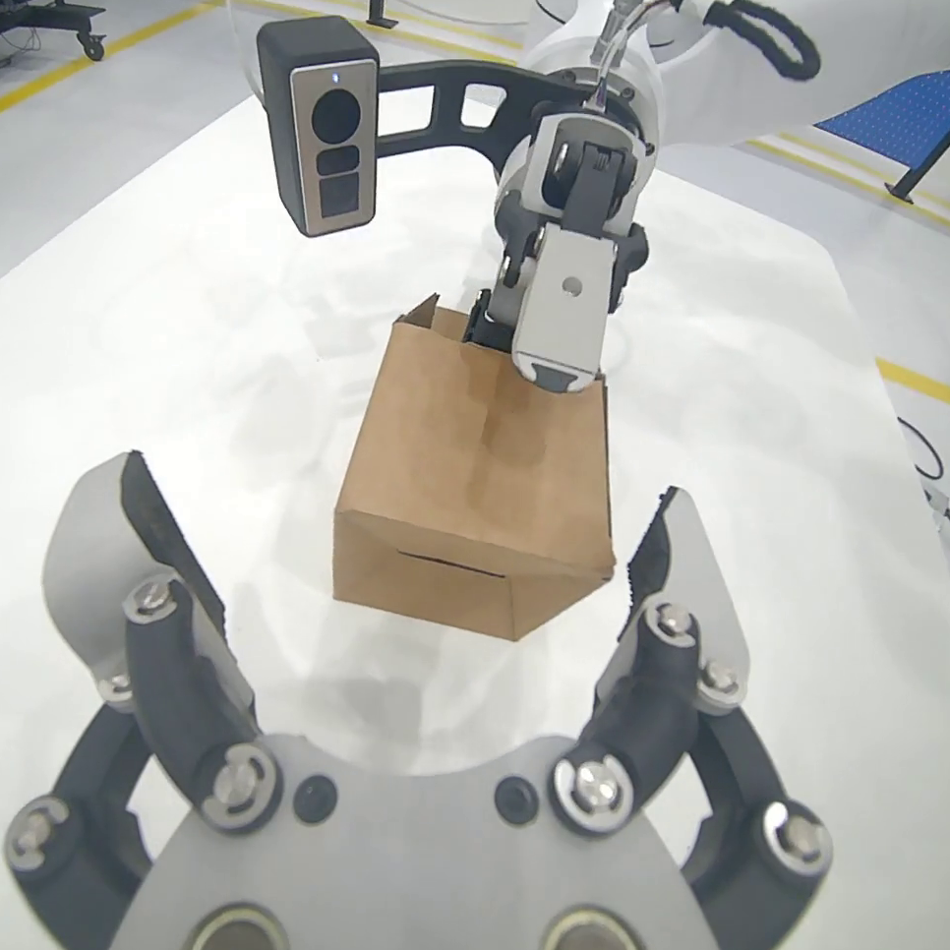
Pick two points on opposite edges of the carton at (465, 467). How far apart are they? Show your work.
Real size ~ 8.1 cm
Edges: (356, 441), (609, 502)
Size in pixels = sqrt((609 - 356)**2 + (502 - 441)**2) = 260 px
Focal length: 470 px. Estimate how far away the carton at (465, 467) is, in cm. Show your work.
Depth = focal length * real size / size in pixels = 470 * 8.1 / 260 = 14.6 cm
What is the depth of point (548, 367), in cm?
13.4
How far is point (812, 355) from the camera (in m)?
0.364
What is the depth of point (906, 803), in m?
0.189
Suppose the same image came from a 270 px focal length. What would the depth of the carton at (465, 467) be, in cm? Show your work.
Depth = focal length * real size / size in pixels = 270 * 8.1 / 260 = 8.4 cm
